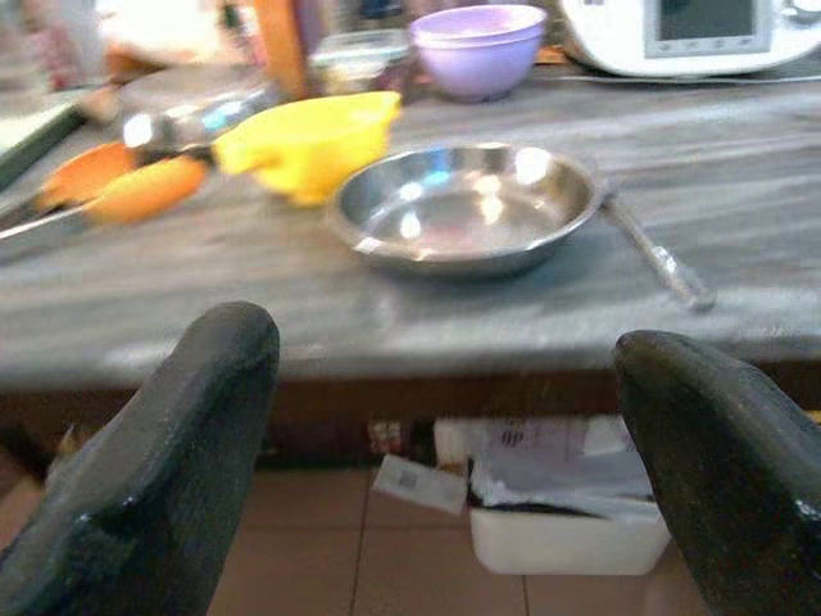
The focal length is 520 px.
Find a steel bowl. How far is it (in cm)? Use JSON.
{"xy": [480, 211], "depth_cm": 34.8}
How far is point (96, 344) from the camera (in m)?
0.278
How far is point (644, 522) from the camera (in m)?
0.708
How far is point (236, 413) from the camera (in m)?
0.076
